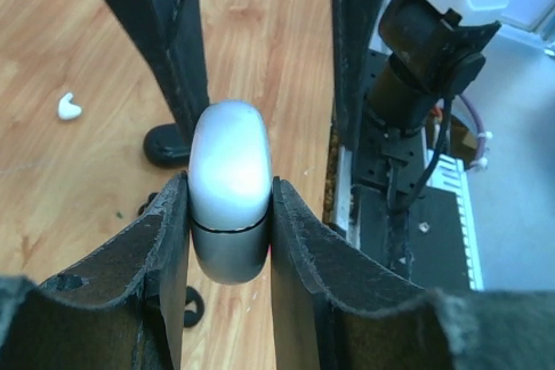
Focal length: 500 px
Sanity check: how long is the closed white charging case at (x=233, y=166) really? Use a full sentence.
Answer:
Taking its longest dimension, the closed white charging case at (x=233, y=166) measures about 52 mm.
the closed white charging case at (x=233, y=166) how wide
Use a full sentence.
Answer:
Measured across, the closed white charging case at (x=233, y=166) comes to 21 mm.
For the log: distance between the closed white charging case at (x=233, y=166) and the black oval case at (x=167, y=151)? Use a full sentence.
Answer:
The distance from the closed white charging case at (x=233, y=166) to the black oval case at (x=167, y=151) is 271 mm.
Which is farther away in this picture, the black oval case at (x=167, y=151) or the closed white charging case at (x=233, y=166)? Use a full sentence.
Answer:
Of the black oval case at (x=167, y=151) and the closed white charging case at (x=233, y=166), the one with the larger depth is the black oval case.
